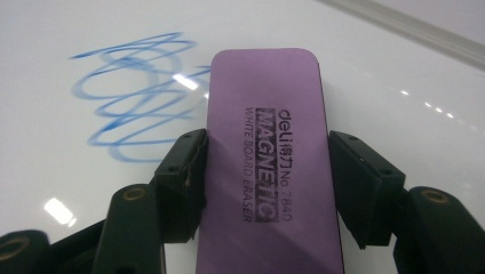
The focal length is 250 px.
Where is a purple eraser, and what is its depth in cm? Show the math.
Pixel: (268, 233)
Edge pixels: (208, 161), (328, 161)
Span in pixels = 328 − 208 = 120 px
True span ≈ 4.2 cm
Distance from the camera = focal length × true span ÷ span in pixels = 250 × 4.2 ÷ 120 = 8.8 cm
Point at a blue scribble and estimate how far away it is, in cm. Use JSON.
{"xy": [124, 57], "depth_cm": 15.3}
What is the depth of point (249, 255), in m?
0.078
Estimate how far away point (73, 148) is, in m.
0.132
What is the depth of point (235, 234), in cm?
8.0
